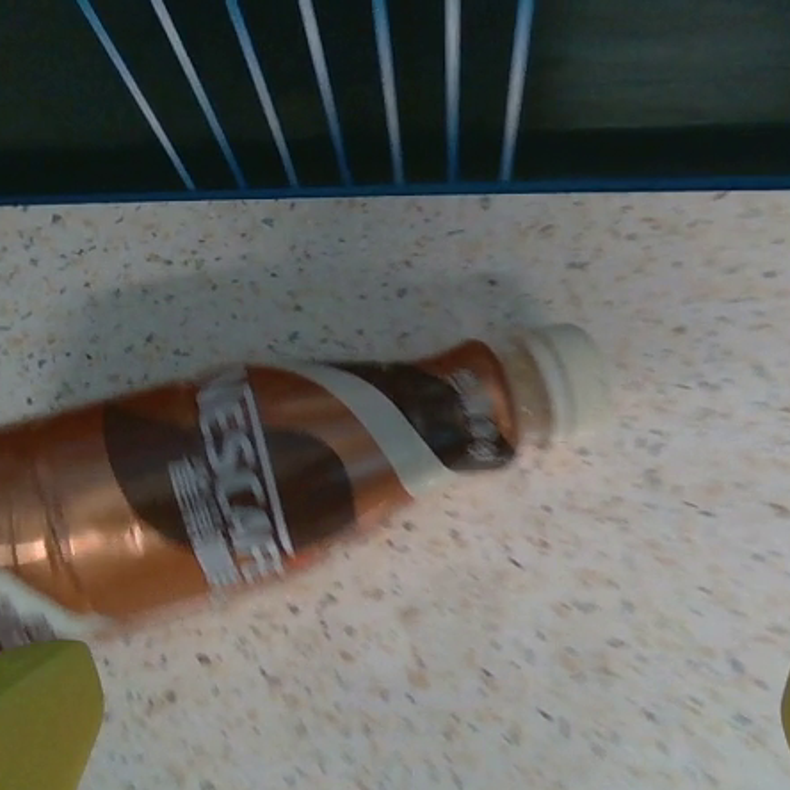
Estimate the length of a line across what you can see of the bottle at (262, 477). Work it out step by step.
Real size ≈ 4.9 cm
Edge pixels: (233, 368), (288, 574)
Size in pixels = sqrt((288 - 233)^2 + (574 - 368)^2) = 213 px
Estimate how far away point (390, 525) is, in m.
0.202
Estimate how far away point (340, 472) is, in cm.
15.7
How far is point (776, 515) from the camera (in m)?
0.199
